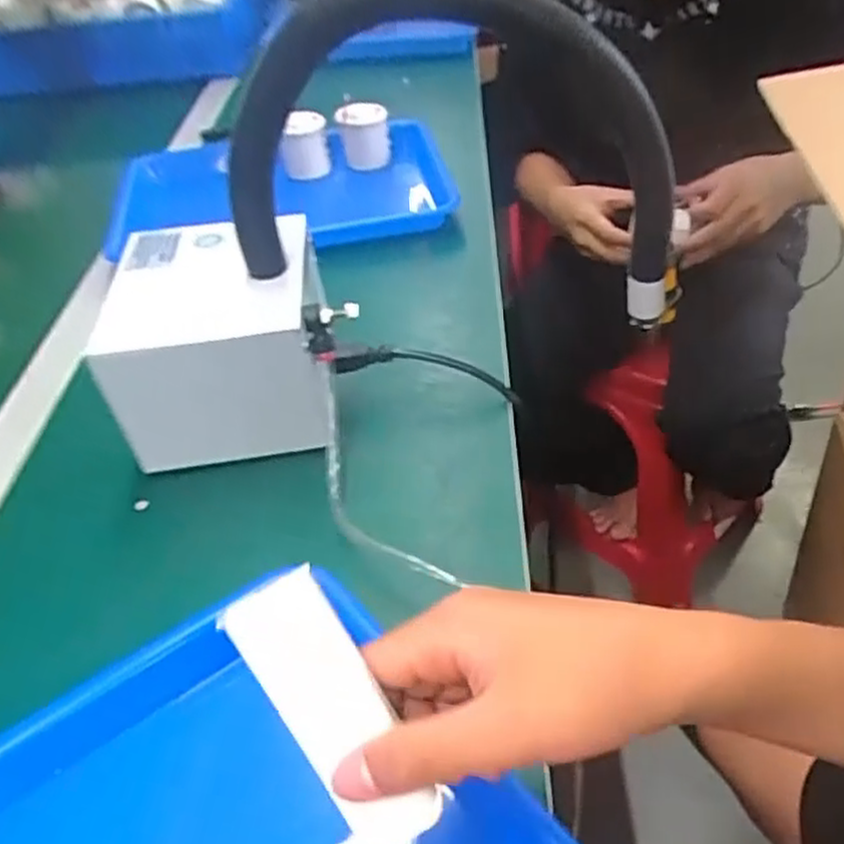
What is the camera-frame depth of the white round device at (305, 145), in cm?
91.9
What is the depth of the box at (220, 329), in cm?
56.4
